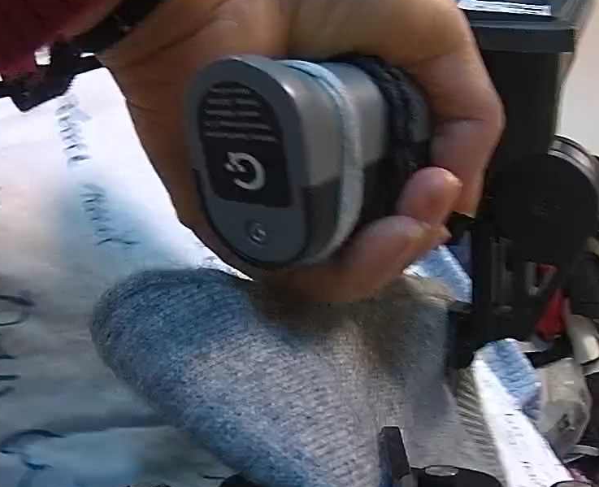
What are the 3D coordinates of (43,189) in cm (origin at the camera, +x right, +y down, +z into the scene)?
(-10.3, -2.3, 22.9)

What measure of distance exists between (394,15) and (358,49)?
12 millimetres

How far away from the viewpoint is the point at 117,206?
0.268 metres

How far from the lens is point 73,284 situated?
8.04 inches

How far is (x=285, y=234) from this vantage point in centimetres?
12.2

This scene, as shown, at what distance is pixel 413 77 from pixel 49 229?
14.5 centimetres

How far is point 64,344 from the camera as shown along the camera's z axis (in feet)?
0.579

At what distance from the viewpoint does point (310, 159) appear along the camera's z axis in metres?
0.113

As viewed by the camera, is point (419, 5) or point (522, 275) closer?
point (419, 5)

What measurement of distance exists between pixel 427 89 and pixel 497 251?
104 mm

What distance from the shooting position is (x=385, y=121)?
0.136 metres

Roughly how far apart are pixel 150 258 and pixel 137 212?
1.25 inches

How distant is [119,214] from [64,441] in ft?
0.445

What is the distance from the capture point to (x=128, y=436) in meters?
0.165

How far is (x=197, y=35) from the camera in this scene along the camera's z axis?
12.1 cm

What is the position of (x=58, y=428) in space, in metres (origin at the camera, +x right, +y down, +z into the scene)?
(-0.066, 0.048, 0.149)

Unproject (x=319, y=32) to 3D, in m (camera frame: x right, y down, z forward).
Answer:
(0.004, -0.048, 0.133)

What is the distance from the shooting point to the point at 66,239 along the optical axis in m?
0.220
